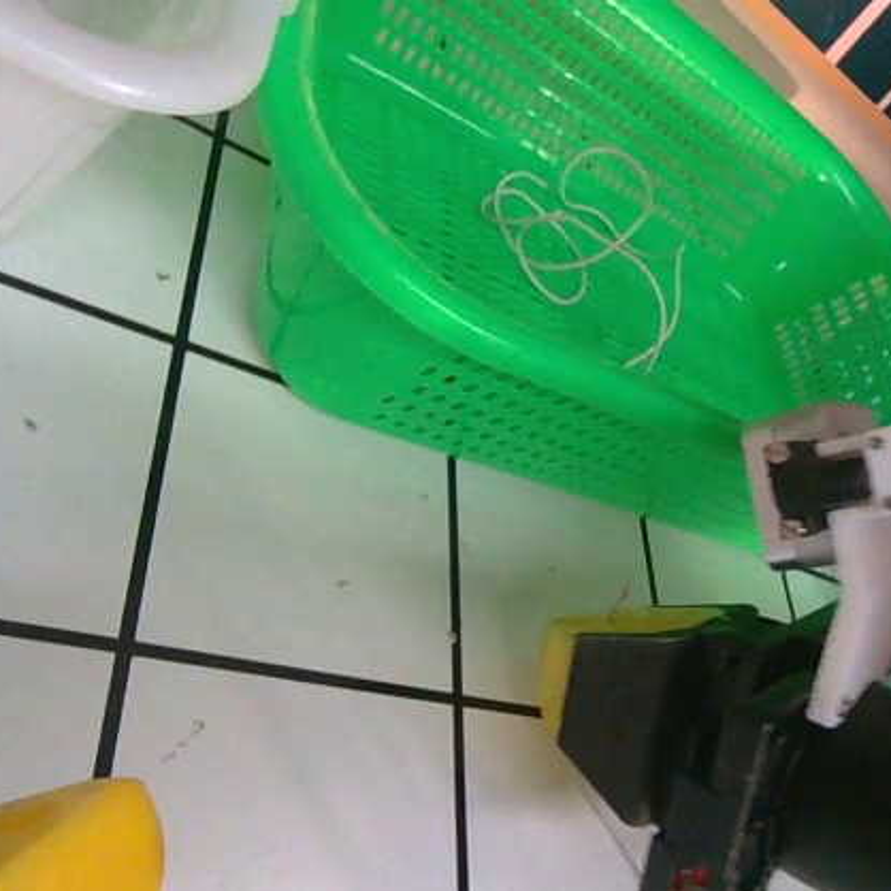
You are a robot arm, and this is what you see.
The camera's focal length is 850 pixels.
Q: Looking at the picture, is the green basket located at 386,346 to the right or to the left of the fingertips?
A) right
B) left
A: B)
Q: Look at the green basket located at 386,346. Is the white basket located at 3,90 farther from the camera than that, or closer?
A) closer
B) farther
A: A)
Q: What horizontal direction, left or right, takes the green basket located at 386,346 to the white basket located at 3,90 in this picture?
A) left
B) right
A: A)
Q: To place the white basket located at 3,90 at the green basket located at 386,346, would a person move it down or up in the picture?
A) down
B) up
A: A)
